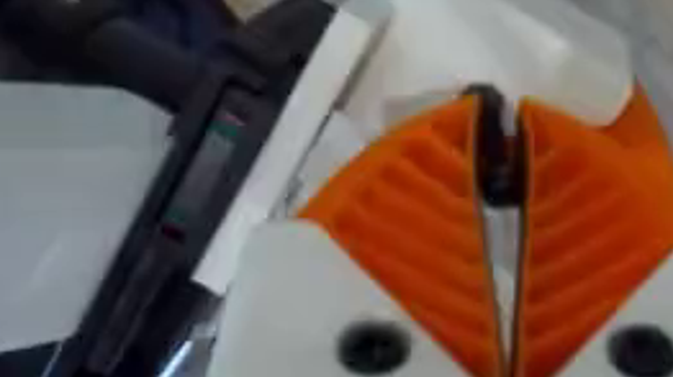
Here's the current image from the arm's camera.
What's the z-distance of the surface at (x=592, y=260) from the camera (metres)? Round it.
It's roughly 0.13 m from the lens.
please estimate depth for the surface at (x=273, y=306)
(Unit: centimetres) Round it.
Estimated at 13 cm.
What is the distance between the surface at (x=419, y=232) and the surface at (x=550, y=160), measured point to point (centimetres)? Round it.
About 3 cm, straight-line.
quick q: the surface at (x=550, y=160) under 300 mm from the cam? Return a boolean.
True
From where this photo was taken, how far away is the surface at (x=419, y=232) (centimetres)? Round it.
The surface at (x=419, y=232) sits about 14 cm away.
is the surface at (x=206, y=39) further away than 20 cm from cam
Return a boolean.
True
